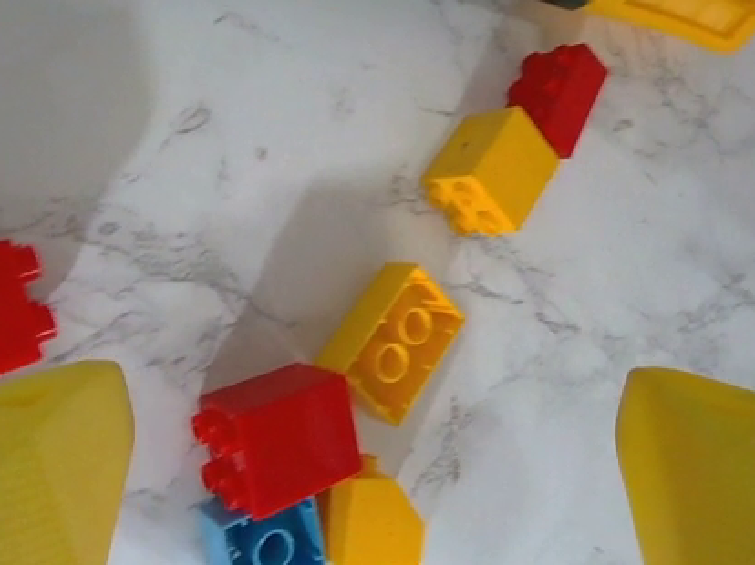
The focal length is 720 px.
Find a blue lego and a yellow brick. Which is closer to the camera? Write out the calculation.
Blue lego: pixel (270, 560), depth ≈ 21.9 cm
Yellow brick: pixel (389, 345), depth ≈ 24.6 cm
Comparison: 21.9 < 24.6
Closer: blue lego
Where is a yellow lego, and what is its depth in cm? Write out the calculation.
Pixel: (498, 163)
Edge pixels: (452, 227), (530, 121)
Span in pixels = √((530 − 452)² + (227 − 121)²) = 132 px
Physical span ≈ 5.1 cm
Depth = focal length × physical span / span in pixels = 720 × 5.1 / 132 = 27.8 cm
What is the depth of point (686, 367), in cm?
37.9
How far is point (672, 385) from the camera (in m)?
0.082
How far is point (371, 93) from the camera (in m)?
0.276
